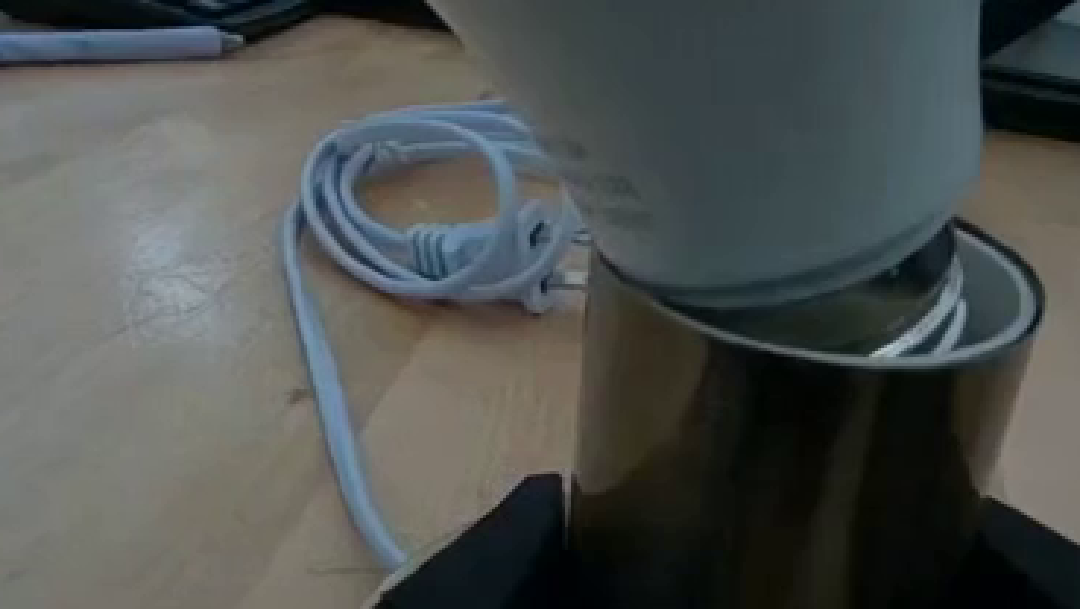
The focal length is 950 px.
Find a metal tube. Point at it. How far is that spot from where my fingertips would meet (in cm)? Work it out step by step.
Where the fingertips would meet: at (747, 524), depth ~ 11.0 cm
Metal tube: at (785, 464), depth ~ 7.3 cm
Ahead = object depth - fingertip depth = 7.3 - 11.0 = -3.7 cm
Right of the fingertips ~ 0.0 cm
Down from the fingertips ~ -1.1 cm
Distance = sqrt(ahead**2 + right**2 + down**2) = sqrt((-3.7)**2 + 0.0**2 + (-1.1)**2) = 3.9 cm
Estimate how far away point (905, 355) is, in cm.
7.2
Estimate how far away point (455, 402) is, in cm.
19.7
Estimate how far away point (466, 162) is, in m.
0.325
